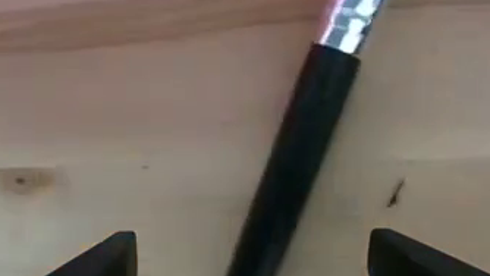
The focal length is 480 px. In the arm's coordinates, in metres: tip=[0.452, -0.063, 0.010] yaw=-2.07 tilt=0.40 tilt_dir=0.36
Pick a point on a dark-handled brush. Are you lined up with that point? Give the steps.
Dark-handled brush: pixel (301, 178)
Where the gripper would land: (270, 247)
Gap right in the image ≈ 0.007 m
Gap up in the image ≈ 0.017 m
Image right, in the arm's axes = (cos(yaw), sin(yaw)) = (cos(-2.07), sin(-2.07)) = (-0.479, -0.878)
Image up, in the arm's axes = (-sin(yaw), cos(yaw)) = (0.878, -0.479)
Move = gap right × image right + gap up × image up = 0.007 × (-0.479, -0.878) + 0.017 × (0.878, -0.479) = (0.012, -0.014) m
New position = tip + move = (0.452, -0.063) + (0.012, -0.014) = (0.464, -0.077) m
Distance to move = √(0.012² + (-0.014)²) = 0.018 m
Lined up (within 0.02 m)? 0.018 < 0.02, so yes
